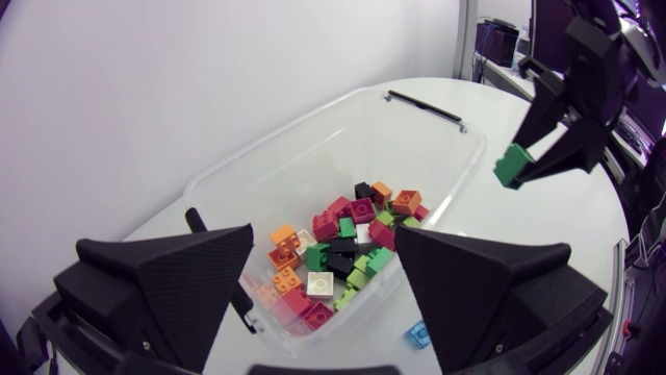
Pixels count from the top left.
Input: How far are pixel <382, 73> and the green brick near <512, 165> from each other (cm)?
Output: Approximately 73.5 cm
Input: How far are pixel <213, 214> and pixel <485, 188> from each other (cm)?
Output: Approximately 45.4 cm
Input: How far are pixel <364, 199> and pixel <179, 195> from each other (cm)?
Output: Approximately 40.1 cm
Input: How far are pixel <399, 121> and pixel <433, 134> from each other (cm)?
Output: Approximately 5.2 cm
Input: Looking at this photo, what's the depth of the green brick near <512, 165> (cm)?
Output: Approximately 13.6 cm
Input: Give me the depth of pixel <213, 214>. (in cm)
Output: Approximately 22.3 cm
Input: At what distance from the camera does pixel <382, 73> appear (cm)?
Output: Approximately 78.2 cm
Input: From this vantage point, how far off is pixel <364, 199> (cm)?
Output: Approximately 34.0 cm
